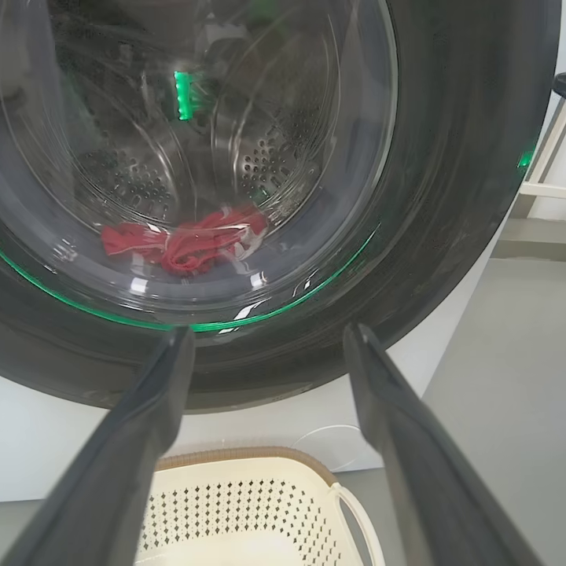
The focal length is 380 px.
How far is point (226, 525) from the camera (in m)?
0.438
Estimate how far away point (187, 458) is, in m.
0.397
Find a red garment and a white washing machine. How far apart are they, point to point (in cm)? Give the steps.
Red garment: pixel (225, 234), depth ≈ 36.9 cm
White washing machine: pixel (75, 175), depth ≈ 32.1 cm
Gap across the image ≈ 13.1 cm
Depth gap = 36.9 - 32.1 = 4.8 cm
Distance = sqrt(gap across the image^2 + depth gap^2) = sqrt(13.1^2 + 4.8^2) = 14.0 cm
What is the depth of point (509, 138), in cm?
25.5
